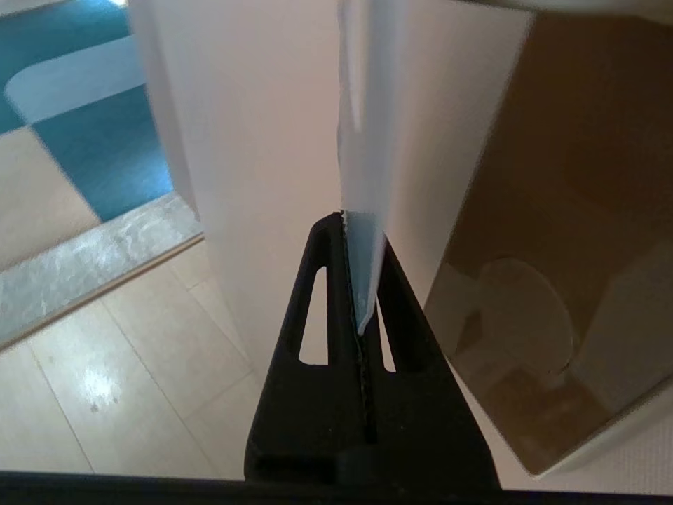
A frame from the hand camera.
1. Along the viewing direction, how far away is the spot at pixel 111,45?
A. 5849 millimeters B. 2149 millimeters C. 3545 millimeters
B
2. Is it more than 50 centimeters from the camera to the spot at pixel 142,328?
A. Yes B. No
A
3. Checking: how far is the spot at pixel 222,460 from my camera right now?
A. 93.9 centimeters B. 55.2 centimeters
A
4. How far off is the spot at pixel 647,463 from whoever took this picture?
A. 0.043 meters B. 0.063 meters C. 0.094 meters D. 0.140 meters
D
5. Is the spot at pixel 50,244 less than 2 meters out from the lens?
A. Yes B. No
A
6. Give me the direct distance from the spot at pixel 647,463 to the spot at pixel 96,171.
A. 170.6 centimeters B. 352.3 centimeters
A
